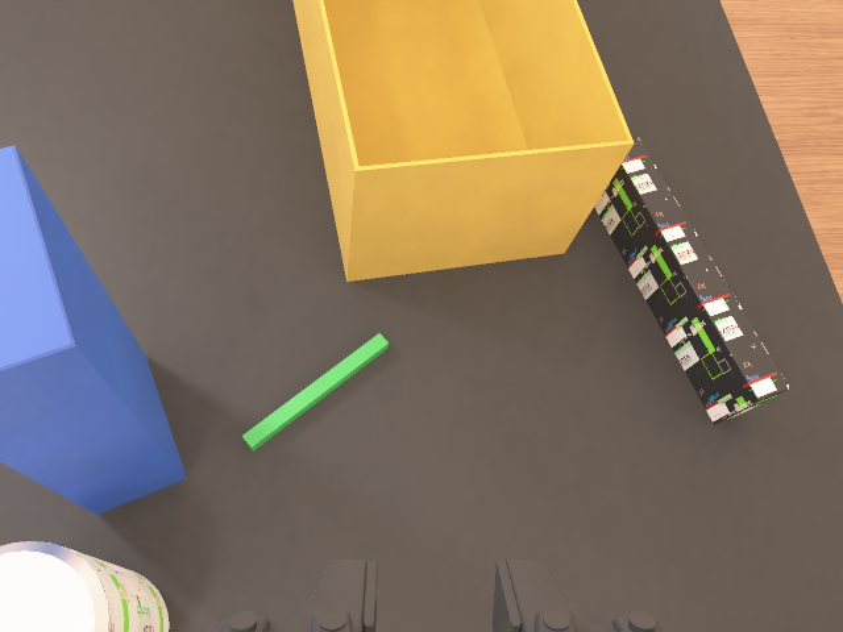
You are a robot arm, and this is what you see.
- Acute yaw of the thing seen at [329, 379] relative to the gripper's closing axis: 42 degrees
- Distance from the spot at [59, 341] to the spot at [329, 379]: 216 mm
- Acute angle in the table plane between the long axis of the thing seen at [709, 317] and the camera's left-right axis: 69 degrees
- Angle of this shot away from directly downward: 26 degrees
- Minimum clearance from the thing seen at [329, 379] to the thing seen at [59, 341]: 36 mm
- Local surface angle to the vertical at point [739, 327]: 90 degrees
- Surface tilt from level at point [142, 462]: 90 degrees
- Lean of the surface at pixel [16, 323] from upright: 90 degrees
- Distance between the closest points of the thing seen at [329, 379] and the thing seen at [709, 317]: 181 mm
